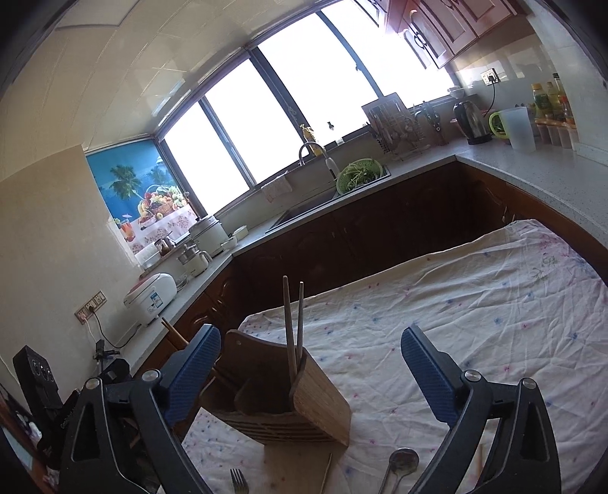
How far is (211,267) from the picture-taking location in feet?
4.768

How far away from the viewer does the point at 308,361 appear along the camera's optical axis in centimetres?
22.6

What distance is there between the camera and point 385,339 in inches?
13.88

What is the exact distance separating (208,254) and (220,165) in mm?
978

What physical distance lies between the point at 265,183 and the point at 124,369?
193.2cm

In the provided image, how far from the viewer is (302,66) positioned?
4.488 feet

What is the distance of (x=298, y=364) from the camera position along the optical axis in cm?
22.0

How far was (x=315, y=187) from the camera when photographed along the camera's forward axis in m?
1.658

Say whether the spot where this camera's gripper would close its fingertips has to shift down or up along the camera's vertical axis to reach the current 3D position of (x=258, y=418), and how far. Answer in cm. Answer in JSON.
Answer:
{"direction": "down", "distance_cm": 13.2}

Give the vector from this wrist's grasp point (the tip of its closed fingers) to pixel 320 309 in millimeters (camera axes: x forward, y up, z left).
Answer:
(380, -72, -25)

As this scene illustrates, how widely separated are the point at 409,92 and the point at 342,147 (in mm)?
710

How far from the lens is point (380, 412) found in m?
0.247

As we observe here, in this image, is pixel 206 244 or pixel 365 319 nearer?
pixel 365 319

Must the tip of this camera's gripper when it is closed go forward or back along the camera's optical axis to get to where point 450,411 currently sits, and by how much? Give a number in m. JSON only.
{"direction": "back", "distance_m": 0.073}

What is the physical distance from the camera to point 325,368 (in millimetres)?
363

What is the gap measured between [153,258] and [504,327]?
75.61 inches

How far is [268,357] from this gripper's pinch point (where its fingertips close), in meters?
0.139

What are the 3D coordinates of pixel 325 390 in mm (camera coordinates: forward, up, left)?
(231, -144, -18)

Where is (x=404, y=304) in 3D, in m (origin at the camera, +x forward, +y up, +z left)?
(0.394, -0.078, -0.173)

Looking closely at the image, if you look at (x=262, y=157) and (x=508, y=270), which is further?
(x=262, y=157)

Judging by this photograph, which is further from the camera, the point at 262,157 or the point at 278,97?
the point at 262,157

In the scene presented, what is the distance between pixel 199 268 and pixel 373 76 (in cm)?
187.6

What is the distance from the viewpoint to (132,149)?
157.4cm

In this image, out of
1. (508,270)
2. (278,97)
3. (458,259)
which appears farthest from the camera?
(278,97)

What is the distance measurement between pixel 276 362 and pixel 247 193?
76.41 inches

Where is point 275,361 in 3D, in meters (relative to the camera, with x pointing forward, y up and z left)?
(0.240, -0.110, 0.037)

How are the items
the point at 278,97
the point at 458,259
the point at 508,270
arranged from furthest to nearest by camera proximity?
1. the point at 278,97
2. the point at 458,259
3. the point at 508,270
